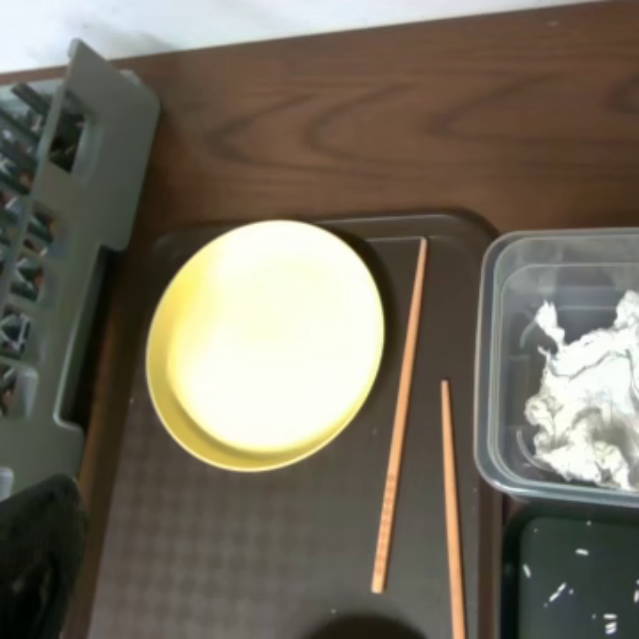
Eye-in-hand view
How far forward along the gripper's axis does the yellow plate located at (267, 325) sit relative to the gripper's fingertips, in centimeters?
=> approx. 32.2 cm
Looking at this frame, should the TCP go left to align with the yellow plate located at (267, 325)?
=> yes
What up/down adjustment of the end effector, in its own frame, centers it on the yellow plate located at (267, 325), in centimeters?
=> down by 11.6 cm
